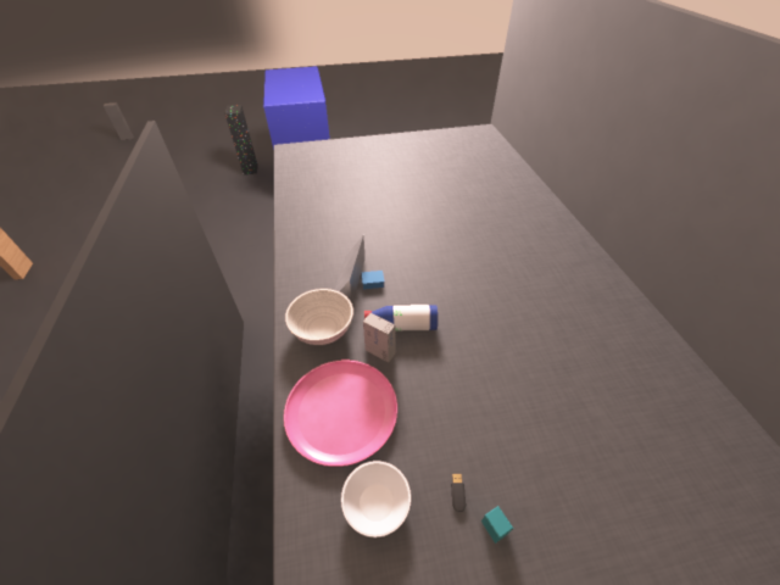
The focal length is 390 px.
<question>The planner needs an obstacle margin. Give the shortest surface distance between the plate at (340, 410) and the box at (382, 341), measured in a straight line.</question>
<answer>30 mm</answer>
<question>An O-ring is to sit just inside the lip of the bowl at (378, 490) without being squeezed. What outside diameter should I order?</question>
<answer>85 mm</answer>
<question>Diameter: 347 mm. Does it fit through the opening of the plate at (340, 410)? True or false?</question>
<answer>false</answer>
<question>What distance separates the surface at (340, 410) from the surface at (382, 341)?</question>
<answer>128 mm</answer>
